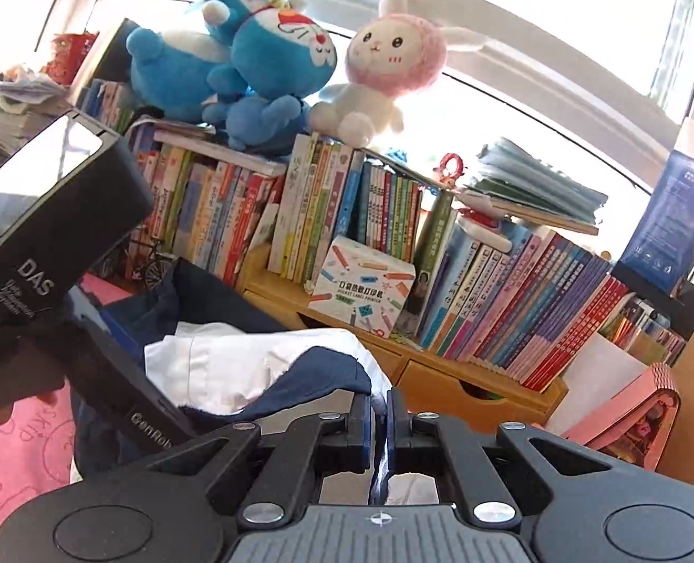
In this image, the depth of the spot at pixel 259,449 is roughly 8.2 centimeters.
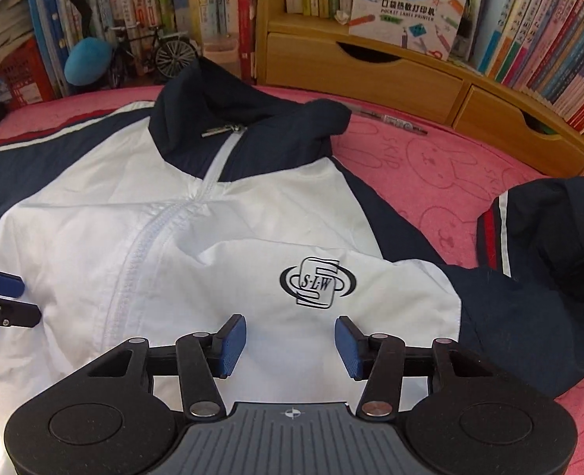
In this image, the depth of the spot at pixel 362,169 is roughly 27.1 centimeters.
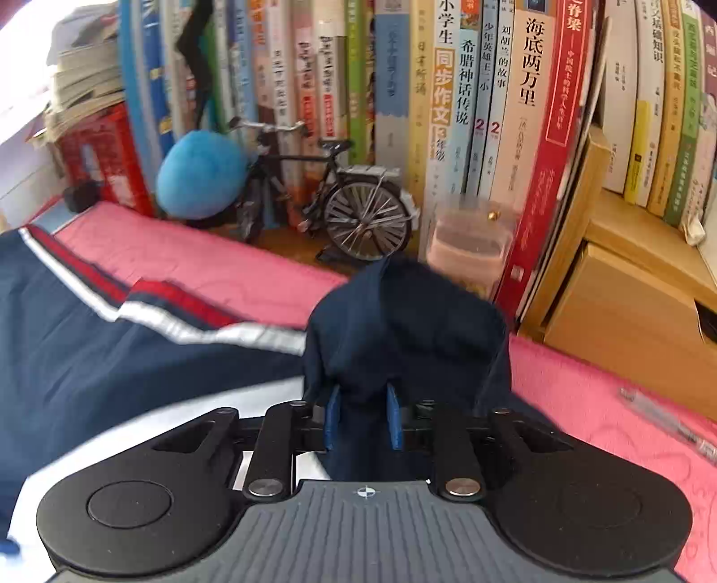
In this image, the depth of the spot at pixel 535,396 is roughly 16.7 centimeters.
